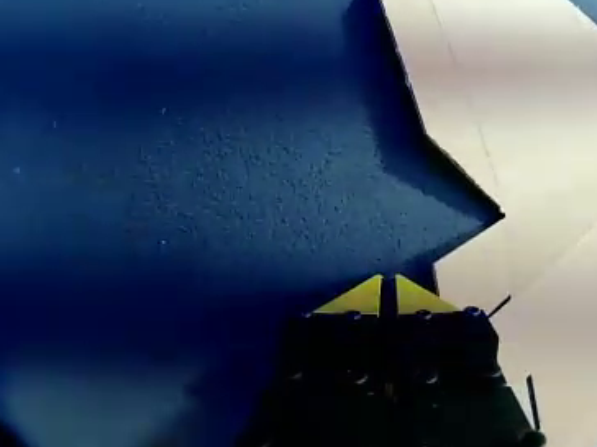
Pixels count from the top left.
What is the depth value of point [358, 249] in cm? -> 11.0 cm
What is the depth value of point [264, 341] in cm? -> 9.9 cm
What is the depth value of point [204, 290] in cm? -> 9.6 cm
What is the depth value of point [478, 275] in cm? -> 11.9 cm
